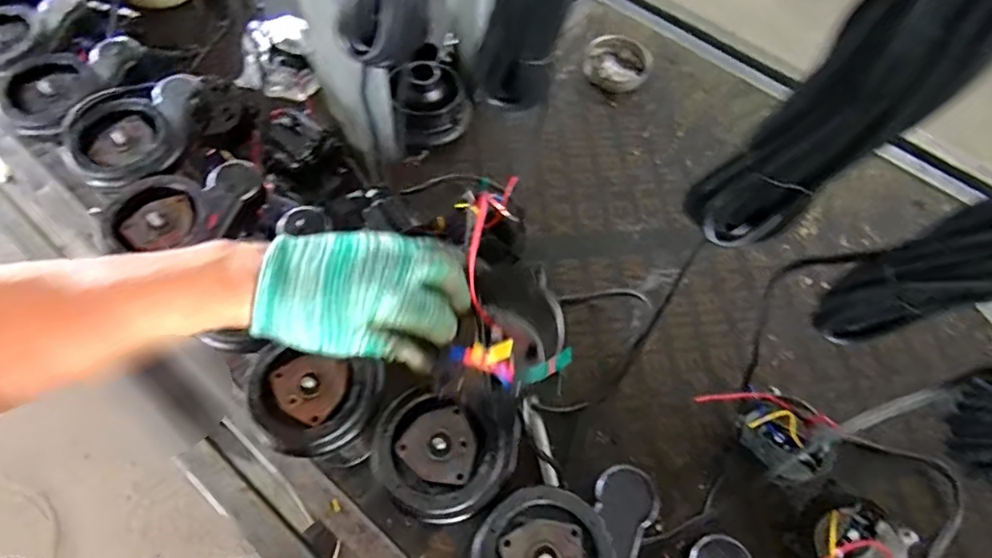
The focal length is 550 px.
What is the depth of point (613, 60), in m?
0.928
